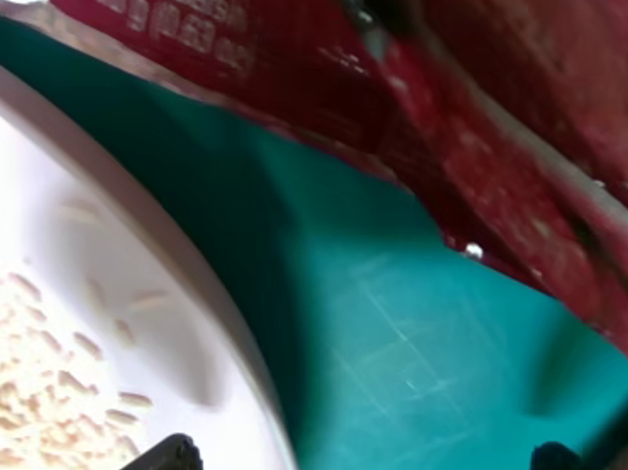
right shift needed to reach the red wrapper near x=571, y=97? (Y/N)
Y
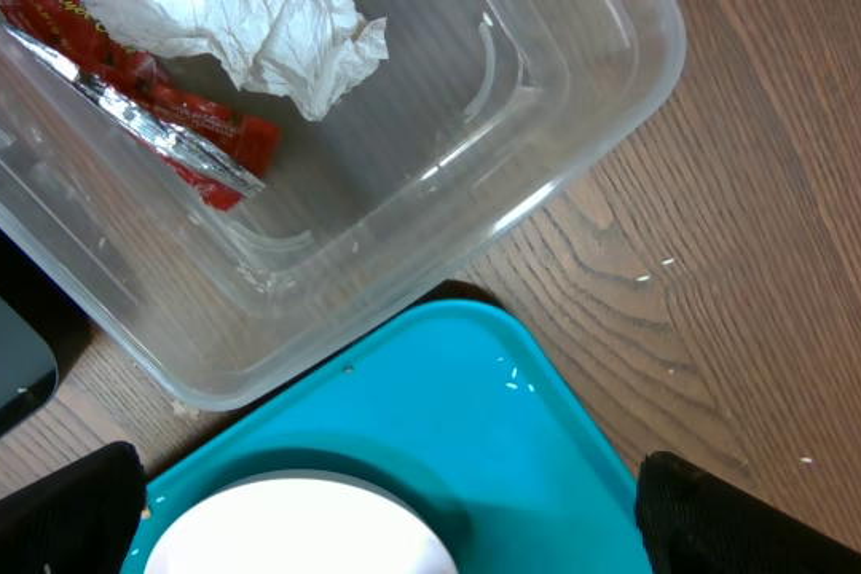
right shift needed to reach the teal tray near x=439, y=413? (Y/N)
Y
